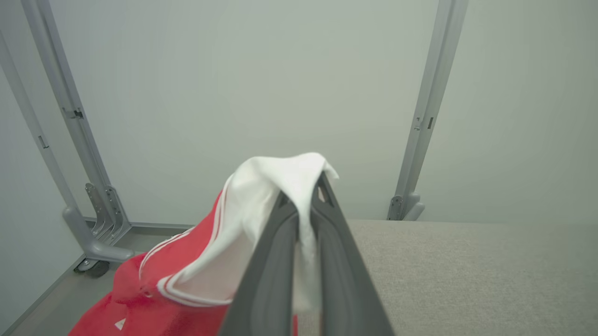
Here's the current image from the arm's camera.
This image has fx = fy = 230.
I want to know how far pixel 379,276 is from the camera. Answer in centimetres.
32.8
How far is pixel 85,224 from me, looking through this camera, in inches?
26.2
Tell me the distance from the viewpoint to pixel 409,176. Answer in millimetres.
730
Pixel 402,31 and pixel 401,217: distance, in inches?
22.8
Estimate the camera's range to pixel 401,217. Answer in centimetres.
79.0
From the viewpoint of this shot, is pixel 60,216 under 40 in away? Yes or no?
Yes
